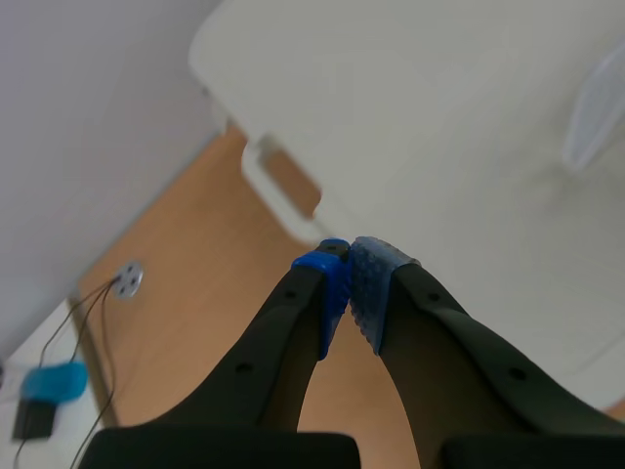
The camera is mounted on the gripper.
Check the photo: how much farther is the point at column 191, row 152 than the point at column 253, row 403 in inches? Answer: about 26.4 in
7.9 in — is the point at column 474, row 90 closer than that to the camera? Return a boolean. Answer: false
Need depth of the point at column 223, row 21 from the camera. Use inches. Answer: about 18.2 in
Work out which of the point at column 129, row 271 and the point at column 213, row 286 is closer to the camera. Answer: the point at column 213, row 286
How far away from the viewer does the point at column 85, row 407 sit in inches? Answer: about 25.3 in
